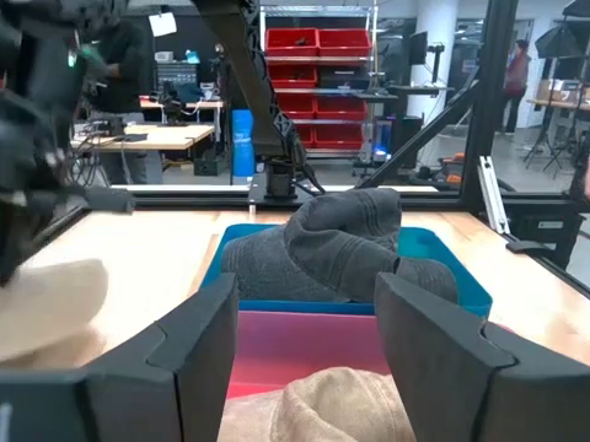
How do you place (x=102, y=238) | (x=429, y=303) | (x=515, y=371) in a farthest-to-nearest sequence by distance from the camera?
(x=102, y=238) > (x=429, y=303) > (x=515, y=371)

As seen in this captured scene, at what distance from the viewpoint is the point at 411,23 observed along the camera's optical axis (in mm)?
3988

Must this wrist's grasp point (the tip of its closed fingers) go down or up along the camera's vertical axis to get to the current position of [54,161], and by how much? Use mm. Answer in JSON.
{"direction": "up", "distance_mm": 69}

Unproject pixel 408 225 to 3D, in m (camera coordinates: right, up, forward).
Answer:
(0.207, -0.008, 0.743)

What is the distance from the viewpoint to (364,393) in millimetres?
268

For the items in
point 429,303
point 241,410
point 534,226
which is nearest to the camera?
point 429,303

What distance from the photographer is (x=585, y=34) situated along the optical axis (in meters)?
3.985

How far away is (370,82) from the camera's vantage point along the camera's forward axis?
11.932 ft

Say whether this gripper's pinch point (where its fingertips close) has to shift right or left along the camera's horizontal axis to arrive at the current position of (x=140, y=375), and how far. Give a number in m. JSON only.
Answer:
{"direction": "left", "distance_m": 0.025}

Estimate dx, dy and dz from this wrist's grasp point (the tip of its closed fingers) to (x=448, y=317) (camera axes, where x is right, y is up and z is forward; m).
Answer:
(0.026, 0.001, -0.031)

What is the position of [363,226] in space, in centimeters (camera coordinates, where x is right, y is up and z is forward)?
(7.1, -0.6, 42.7)

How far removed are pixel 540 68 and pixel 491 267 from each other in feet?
14.953

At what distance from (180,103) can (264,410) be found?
3262 mm

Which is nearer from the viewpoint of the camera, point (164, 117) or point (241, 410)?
point (241, 410)

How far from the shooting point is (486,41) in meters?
0.708

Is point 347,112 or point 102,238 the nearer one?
point 102,238

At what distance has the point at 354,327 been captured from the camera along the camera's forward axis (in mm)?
326

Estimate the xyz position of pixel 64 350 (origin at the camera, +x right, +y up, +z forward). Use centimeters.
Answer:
(-22.5, -12.7, 37.2)

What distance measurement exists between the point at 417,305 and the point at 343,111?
12.710 feet

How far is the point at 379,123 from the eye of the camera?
12.121 feet

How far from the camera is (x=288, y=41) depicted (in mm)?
3855

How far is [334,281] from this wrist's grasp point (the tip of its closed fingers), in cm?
25.5

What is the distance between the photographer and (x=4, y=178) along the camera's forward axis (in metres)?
0.270

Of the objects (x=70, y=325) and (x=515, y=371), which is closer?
(x=515, y=371)

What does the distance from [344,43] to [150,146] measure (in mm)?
2469

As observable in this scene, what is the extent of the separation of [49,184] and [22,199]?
23mm

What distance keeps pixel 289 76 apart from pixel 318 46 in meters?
0.400
